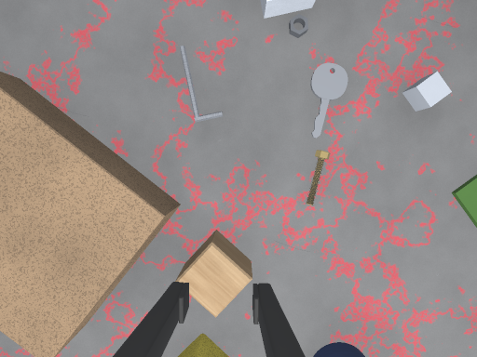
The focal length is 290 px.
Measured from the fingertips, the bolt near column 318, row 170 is 116 mm away.
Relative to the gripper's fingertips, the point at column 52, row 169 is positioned 106 mm to the left, 65 mm up and 29 mm forward.
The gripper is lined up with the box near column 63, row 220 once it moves 100 mm to the left and 33 mm up.
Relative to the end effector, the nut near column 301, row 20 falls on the right.
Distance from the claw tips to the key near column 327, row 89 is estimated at 162 mm.
